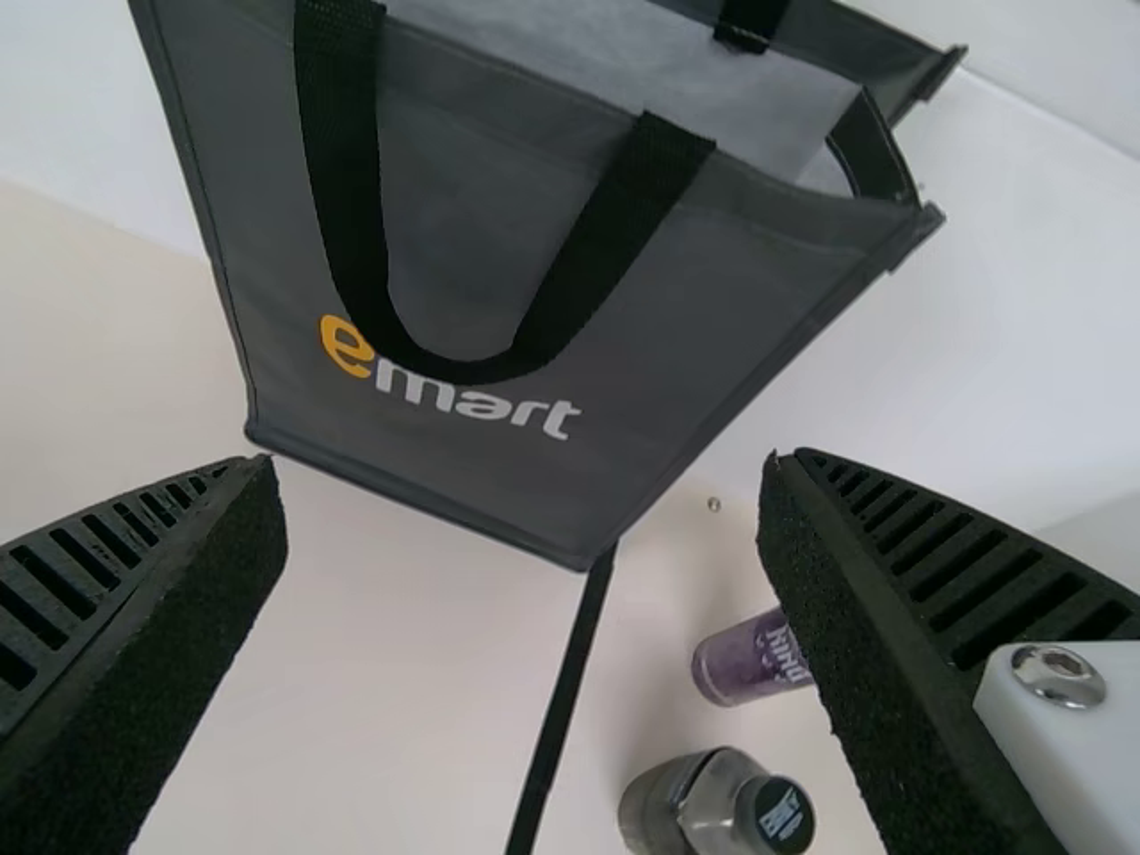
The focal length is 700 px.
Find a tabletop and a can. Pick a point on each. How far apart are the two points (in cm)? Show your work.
Tabletop: pixel (392, 677), depth: about 49.4 cm
Can: pixel (749, 661), depth: about 49.1 cm
Offset across the image: about 25.2 cm
Depth offset = 49.4 - 49.1 = 0.3 cm
Distance = sqrt(offset across the image^2 + depth offset^2) = sqrt(25.2^2 + 0.3^2) = 25.2 cm
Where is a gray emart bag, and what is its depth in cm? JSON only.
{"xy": [481, 268], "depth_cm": 29.3}
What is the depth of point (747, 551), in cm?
63.5
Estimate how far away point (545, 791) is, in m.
0.489
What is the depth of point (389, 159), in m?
0.257
